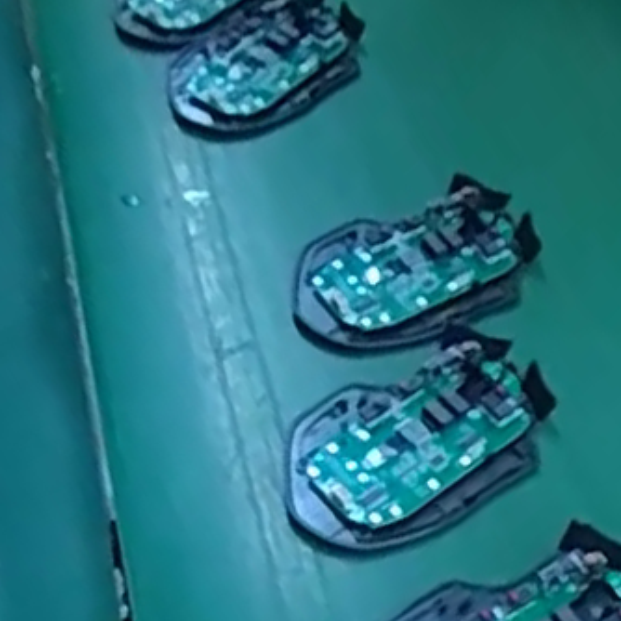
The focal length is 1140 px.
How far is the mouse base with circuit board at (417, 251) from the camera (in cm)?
50.3
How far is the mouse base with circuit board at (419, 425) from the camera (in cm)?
44.7
